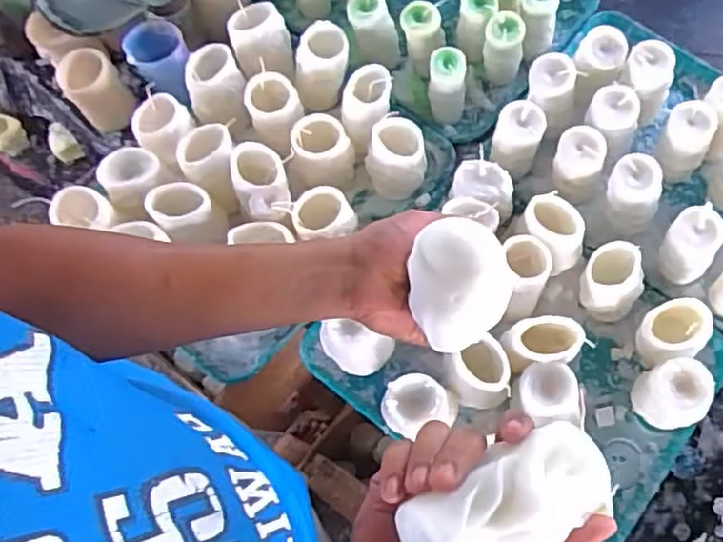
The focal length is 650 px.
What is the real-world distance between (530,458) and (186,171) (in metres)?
0.608

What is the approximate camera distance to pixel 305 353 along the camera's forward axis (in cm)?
80.2

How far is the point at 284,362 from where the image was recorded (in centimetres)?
113.3

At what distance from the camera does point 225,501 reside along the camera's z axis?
0.409 m

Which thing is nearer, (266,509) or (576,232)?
(266,509)

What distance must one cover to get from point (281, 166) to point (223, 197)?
0.253ft

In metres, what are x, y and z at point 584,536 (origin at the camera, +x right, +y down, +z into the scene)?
(0.119, 0.143, 0.326)

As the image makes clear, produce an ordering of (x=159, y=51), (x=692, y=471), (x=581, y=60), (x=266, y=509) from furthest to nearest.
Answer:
(x=159, y=51) > (x=581, y=60) > (x=692, y=471) > (x=266, y=509)

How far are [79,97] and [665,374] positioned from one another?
31.01 inches

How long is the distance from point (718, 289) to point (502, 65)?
414 mm

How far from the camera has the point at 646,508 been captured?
67.1 cm

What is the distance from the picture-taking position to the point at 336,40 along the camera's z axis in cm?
86.7

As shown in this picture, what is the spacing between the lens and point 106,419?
375 millimetres

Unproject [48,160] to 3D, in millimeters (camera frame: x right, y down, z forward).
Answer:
(-652, -230, 1539)

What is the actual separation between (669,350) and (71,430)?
55.7cm

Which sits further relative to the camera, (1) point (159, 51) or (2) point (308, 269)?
(1) point (159, 51)

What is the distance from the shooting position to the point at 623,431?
71.7cm

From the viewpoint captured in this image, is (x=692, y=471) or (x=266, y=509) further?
(x=692, y=471)

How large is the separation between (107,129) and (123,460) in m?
0.689

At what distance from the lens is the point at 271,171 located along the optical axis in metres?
0.812

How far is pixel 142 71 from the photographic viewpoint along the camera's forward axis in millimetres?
891

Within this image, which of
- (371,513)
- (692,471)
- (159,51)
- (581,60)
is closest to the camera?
(371,513)

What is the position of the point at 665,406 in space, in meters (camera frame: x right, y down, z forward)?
(0.325, 0.145, 0.643)
